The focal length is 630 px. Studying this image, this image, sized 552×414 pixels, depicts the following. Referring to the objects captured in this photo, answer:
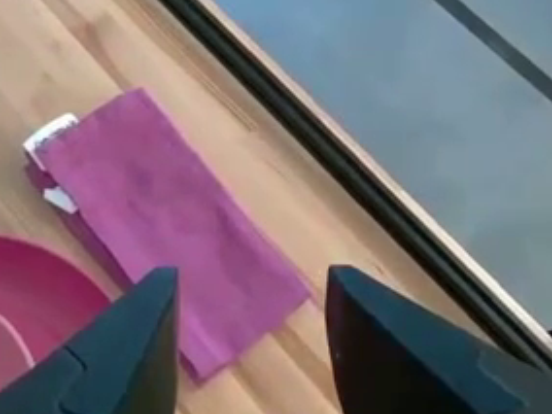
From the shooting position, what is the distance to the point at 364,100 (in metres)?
1.80

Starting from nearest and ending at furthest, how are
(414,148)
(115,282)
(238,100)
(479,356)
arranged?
(479,356)
(115,282)
(238,100)
(414,148)

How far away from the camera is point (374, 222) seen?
1.850 ft

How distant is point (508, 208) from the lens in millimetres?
1752

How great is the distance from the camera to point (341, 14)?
192.8cm

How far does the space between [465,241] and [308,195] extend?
1.20 metres

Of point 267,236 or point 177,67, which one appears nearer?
point 267,236

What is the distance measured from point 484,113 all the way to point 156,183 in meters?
1.55

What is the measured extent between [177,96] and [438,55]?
1.53 metres

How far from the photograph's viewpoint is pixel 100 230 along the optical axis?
482 mm

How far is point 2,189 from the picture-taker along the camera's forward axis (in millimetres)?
490

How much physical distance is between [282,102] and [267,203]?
0.10m

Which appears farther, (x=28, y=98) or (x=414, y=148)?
(x=414, y=148)

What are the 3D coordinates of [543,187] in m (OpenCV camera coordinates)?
(0.715, -0.055, 1.813)

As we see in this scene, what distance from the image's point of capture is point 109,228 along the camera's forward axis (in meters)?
0.49

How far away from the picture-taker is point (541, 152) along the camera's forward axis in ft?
6.14

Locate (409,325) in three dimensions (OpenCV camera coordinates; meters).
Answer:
(0.017, 0.015, 0.085)

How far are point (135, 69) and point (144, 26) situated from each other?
54 mm

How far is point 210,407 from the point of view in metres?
0.46

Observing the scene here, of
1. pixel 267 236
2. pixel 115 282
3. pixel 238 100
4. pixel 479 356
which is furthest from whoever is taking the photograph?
pixel 238 100

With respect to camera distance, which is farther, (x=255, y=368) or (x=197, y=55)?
(x=197, y=55)

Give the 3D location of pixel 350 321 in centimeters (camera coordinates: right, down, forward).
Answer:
(1.1, 1.7, 9.5)

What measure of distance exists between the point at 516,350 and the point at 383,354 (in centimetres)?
49.6
